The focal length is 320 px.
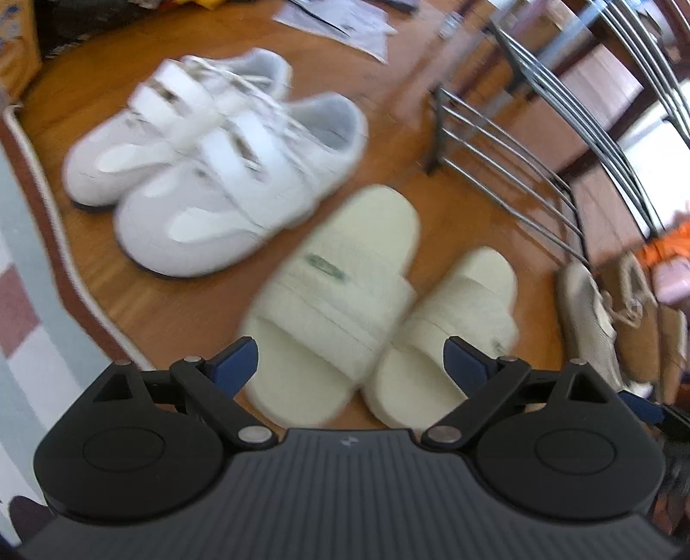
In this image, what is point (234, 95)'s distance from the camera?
0.778 feet

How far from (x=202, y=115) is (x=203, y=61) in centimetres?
6.1

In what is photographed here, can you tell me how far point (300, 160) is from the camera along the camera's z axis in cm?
23.9

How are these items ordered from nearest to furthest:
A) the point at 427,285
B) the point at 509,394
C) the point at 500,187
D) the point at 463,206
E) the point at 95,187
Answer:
the point at 509,394, the point at 95,187, the point at 427,285, the point at 463,206, the point at 500,187

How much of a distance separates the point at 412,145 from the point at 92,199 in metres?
0.41

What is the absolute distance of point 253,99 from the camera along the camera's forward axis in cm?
23.5

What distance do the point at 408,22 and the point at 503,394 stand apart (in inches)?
37.87

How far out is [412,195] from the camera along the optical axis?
1.306 feet

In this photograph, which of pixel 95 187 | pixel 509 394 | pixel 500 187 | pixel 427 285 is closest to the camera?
pixel 509 394

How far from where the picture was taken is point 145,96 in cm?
20.4

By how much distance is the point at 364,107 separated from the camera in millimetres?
433

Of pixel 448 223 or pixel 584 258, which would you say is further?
pixel 584 258

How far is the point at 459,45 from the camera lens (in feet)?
2.60

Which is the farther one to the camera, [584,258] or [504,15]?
[584,258]

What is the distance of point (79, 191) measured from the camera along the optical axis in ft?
0.63

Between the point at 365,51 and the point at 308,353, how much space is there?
0.56 m

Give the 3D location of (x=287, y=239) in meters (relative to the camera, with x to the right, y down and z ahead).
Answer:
(-0.058, -0.027, 0.301)

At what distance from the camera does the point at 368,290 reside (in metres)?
0.23

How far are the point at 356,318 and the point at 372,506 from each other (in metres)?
0.18

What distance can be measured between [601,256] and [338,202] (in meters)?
0.74

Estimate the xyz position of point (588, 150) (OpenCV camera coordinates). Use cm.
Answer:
(54.9, -27.0, 55.1)

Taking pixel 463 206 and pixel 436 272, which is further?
pixel 463 206

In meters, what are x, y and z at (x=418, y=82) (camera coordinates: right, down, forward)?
(0.135, -0.359, 0.542)
